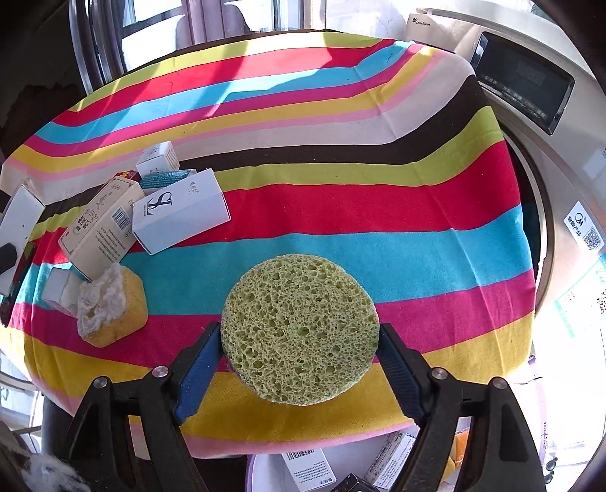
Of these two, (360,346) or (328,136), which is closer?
(360,346)

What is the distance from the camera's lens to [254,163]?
0.253 meters

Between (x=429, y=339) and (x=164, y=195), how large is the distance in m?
0.242

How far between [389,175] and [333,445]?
0.850ft

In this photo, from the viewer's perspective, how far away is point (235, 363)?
9.6 cm

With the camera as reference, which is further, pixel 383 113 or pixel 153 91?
pixel 153 91

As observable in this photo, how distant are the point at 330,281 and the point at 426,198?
0.174m

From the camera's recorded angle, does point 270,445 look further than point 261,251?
No

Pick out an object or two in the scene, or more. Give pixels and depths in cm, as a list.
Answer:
- round green sponge (300, 333): 10.4 cm

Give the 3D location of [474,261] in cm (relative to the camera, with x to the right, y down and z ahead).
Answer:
(16.2, 0.3, 17.2)

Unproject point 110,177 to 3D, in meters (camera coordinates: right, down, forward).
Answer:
(-0.309, -0.132, 0.271)

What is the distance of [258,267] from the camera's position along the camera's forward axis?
0.401 ft

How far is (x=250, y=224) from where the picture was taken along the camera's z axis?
199 mm

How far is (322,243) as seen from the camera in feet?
0.610

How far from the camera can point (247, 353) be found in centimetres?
9.9

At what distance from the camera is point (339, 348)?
0.329 feet

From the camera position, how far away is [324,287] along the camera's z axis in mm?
116

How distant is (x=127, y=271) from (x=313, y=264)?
0.144 metres
